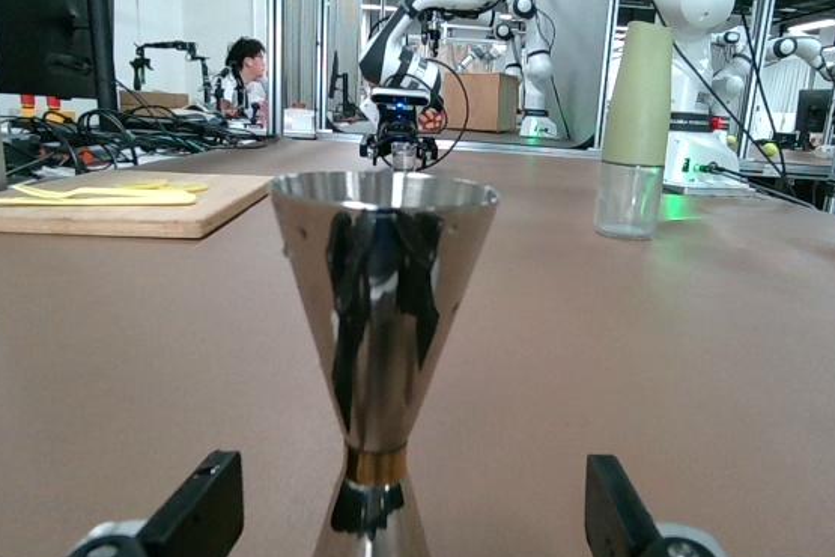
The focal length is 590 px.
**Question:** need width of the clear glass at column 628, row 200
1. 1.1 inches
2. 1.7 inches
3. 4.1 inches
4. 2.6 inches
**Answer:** 4. 2.6 inches

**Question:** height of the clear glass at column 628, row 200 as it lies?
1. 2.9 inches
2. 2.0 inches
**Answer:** 1. 2.9 inches

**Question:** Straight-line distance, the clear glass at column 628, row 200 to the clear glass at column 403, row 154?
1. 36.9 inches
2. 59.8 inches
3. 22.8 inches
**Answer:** 3. 22.8 inches

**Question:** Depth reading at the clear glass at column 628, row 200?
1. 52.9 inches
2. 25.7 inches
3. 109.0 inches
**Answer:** 2. 25.7 inches

